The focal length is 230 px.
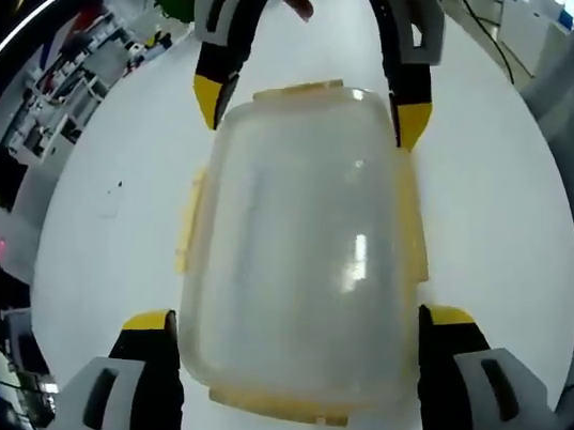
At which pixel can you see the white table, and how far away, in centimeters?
(112, 163), 32.2 centimeters

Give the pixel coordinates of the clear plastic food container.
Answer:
(298,259)

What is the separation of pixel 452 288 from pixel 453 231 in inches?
1.68

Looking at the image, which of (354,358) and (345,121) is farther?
(345,121)

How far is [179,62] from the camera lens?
42.0cm

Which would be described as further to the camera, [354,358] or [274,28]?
[274,28]

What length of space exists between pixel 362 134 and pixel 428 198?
72 mm

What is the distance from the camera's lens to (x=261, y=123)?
6.67 inches

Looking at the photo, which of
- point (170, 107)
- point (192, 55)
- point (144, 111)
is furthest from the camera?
point (192, 55)

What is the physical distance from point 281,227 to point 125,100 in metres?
0.642

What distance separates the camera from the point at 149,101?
1.228 feet

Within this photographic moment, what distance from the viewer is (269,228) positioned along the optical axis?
0.459 ft

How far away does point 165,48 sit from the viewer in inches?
21.51

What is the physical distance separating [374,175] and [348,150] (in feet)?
0.082

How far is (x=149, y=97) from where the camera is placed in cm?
38.2

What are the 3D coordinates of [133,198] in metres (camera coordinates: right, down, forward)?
(-0.209, -0.020, 0.256)

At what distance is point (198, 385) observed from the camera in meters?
0.145

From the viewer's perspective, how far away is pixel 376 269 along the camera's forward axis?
0.116 m

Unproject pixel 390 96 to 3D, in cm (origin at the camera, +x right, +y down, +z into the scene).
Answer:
(5.8, -6.6, 10.6)
